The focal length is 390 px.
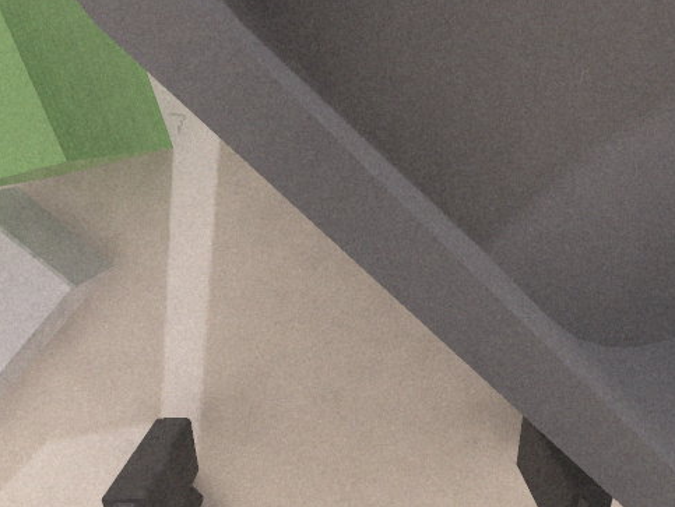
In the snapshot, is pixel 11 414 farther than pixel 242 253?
Yes

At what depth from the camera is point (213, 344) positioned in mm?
115

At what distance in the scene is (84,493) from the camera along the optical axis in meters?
0.139

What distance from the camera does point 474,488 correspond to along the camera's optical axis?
12.5 centimetres

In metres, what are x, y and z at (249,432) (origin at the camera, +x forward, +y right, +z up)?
(0.125, -0.027, -0.056)

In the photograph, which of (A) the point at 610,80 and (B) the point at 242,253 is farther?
(B) the point at 242,253

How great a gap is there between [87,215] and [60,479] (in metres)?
0.096

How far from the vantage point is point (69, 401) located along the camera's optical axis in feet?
0.414

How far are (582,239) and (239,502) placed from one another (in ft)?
0.438

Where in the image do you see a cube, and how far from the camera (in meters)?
[10, 67], 0.061 meters

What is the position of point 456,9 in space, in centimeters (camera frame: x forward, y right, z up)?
(8.1, 2.5, 5.1)

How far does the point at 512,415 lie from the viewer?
11.5cm

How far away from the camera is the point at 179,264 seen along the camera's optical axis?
108 mm

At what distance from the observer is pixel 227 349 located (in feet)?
0.379

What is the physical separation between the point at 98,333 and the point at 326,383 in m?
0.068

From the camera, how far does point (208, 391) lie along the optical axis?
12.1cm

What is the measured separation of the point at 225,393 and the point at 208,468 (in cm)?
3.1
